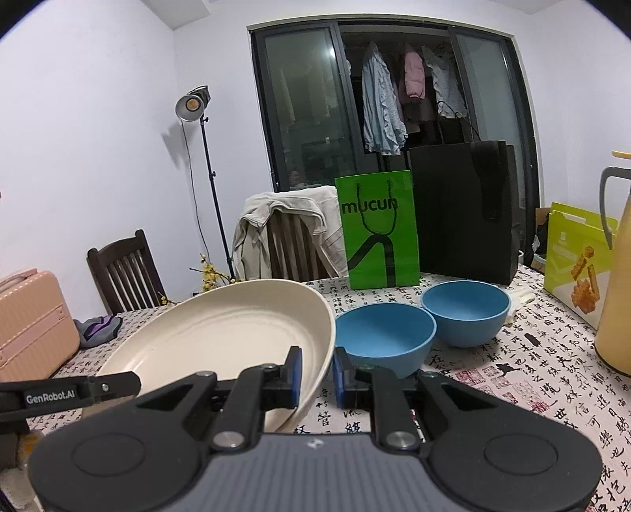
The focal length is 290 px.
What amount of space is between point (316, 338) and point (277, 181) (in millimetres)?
2038

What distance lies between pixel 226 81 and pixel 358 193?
1.766m

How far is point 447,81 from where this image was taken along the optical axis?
2.304 meters

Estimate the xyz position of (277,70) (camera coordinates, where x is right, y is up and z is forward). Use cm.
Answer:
(-29.3, 163.0, 177.6)

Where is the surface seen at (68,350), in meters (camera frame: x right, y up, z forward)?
(-0.647, -0.171, 0.546)

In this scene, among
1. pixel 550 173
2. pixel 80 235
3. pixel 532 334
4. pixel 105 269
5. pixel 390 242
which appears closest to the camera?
pixel 532 334

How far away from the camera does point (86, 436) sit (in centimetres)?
4.3

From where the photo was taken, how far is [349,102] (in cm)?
187.2

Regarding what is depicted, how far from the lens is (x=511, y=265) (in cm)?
57.4

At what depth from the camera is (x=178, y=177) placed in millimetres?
1729

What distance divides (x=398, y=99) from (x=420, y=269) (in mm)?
2439

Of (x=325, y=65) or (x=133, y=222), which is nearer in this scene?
(x=133, y=222)

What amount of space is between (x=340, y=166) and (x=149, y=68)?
1559 mm

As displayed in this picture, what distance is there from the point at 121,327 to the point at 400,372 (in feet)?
2.562

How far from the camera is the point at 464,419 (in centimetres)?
5.8

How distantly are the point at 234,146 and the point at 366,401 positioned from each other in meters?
2.047

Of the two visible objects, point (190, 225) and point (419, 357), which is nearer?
point (419, 357)

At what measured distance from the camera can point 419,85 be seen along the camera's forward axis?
214.9 centimetres

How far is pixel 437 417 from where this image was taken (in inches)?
2.58

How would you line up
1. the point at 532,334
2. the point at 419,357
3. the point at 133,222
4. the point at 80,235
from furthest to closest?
1. the point at 133,222
2. the point at 80,235
3. the point at 532,334
4. the point at 419,357

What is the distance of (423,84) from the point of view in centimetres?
215.1

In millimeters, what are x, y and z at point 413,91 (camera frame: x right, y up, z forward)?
(902, 1789, 2178)
